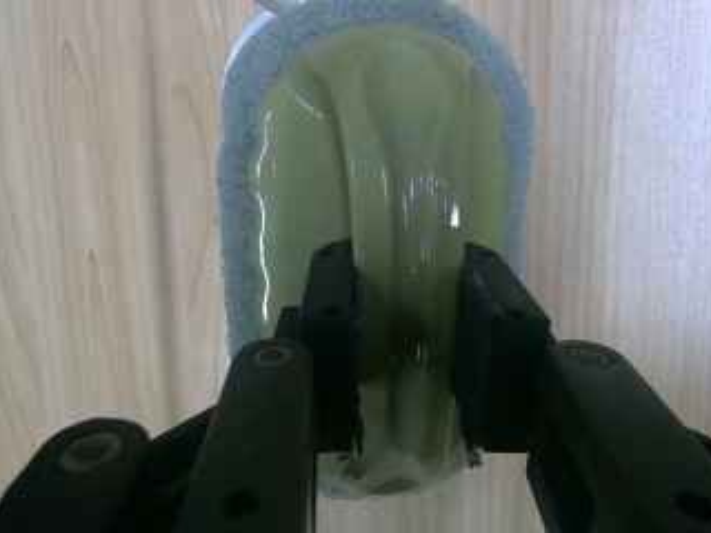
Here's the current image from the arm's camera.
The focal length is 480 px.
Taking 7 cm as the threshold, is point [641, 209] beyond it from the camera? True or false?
True.

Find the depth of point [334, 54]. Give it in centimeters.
Point [334, 54] sits about 9.7 cm away.

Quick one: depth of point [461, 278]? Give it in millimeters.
Point [461, 278] sits about 94 mm away.

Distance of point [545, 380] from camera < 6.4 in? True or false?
True.

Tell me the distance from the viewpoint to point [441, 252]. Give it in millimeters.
Close to 93 mm.

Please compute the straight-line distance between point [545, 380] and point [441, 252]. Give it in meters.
~0.031 m

